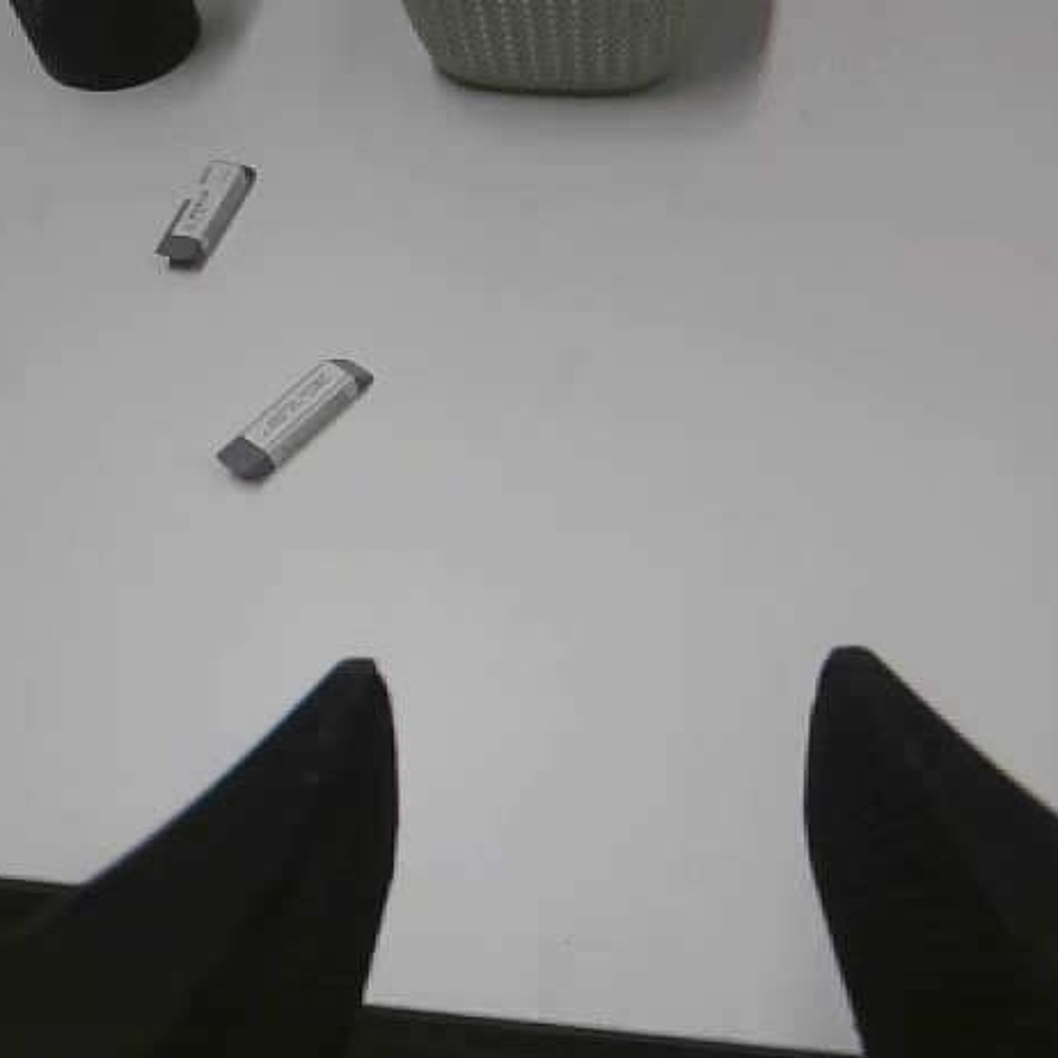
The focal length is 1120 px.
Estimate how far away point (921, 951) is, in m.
0.087
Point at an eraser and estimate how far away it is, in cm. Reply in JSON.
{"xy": [202, 218], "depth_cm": 47.0}
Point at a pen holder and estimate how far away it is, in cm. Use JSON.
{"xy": [95, 44], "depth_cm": 51.3}
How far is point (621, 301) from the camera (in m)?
0.452
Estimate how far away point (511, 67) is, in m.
0.507
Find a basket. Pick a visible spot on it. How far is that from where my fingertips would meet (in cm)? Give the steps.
Where the fingertips would meet: pixel (605, 743), depth: about 12.1 cm
Basket: pixel (594, 46), depth: about 49.1 cm
Forward = object depth - fingertip depth = 49.1 - 12.1 = 37.0 cm
Right of the fingertips: about -0.8 cm
Down from the fingertips: about -22.6 cm
Total distance = sqrt(forward^2 + right^2 + down^2) = sqrt(37.0^2 + (-0.8)^2 + (-22.6)^2) = 43.4 cm
